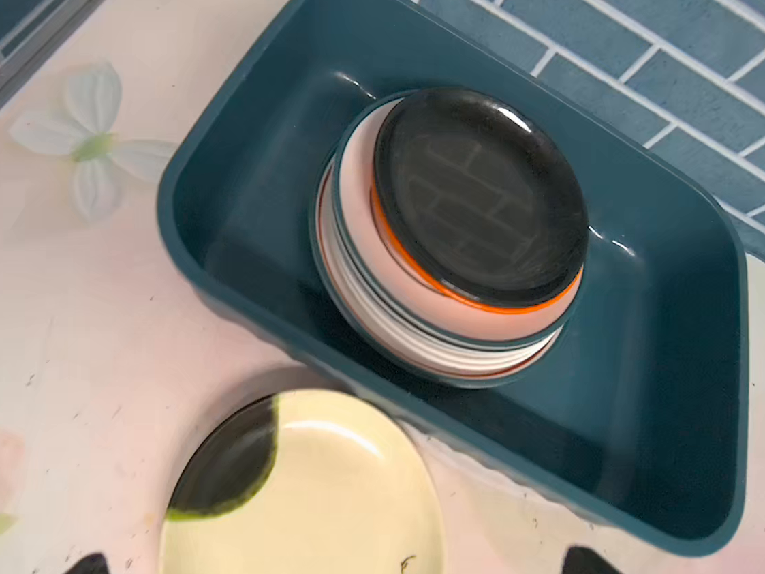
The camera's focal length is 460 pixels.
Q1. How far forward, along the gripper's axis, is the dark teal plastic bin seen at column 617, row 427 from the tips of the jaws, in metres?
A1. ~0.193 m

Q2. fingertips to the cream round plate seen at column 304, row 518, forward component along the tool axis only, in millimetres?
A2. ~117 mm

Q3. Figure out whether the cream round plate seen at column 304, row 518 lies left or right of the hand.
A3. Left

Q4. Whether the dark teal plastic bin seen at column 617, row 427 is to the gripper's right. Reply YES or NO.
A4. YES

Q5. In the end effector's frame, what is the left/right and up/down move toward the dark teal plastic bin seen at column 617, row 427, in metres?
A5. Right by 0.207 m / down by 0.133 m

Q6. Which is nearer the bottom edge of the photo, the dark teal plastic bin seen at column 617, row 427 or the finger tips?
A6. The finger tips

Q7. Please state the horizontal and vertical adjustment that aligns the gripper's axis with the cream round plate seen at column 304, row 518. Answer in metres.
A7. Left by 0.014 m / down by 0.125 m

